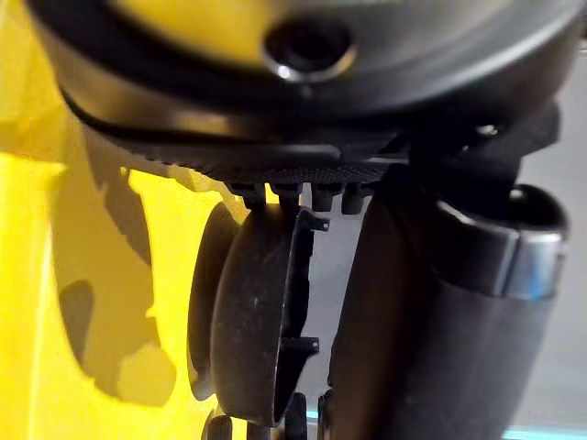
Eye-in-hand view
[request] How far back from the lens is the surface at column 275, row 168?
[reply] 66 mm
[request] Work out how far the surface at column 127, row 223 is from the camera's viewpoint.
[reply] 95 mm
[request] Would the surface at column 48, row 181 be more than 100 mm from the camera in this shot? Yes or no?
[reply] no
